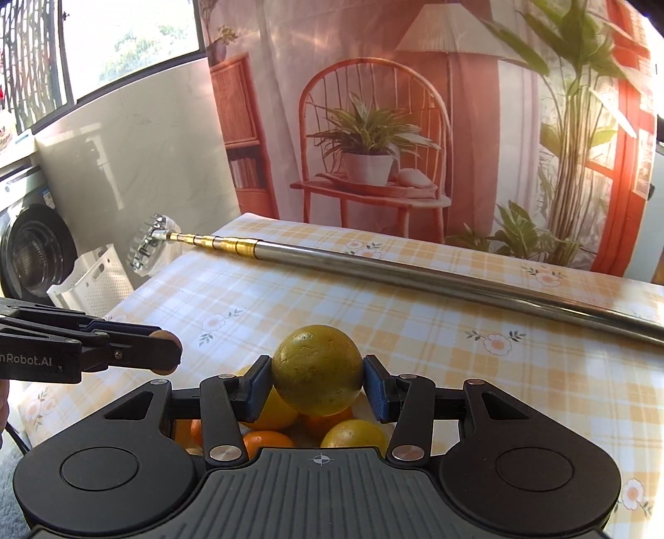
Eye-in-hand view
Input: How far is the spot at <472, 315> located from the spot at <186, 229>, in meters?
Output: ~1.310m.
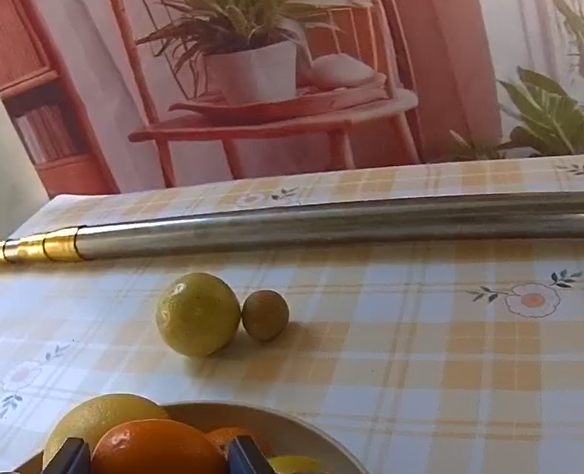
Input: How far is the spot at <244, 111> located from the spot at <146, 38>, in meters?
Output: ~0.186m.
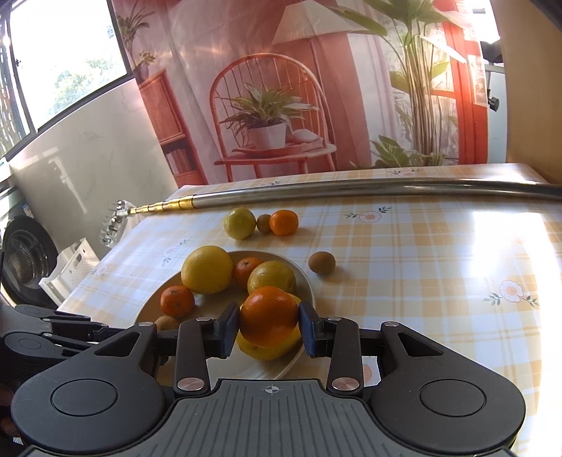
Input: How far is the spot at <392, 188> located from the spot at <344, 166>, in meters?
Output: ~0.479m.
